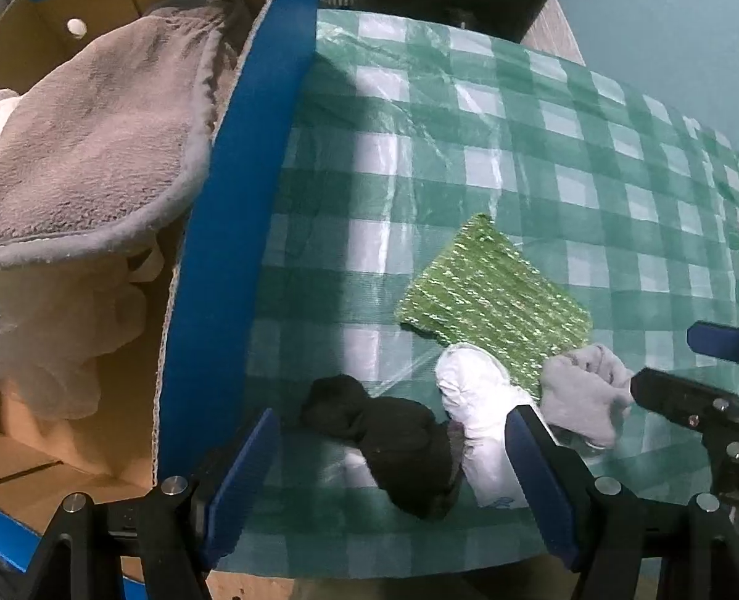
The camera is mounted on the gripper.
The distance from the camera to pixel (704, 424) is 0.091 m.
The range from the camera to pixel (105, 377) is 0.174 m.
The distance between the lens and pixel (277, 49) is 0.143 m.
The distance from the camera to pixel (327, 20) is 0.228 m.
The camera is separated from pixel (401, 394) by 0.194 m.
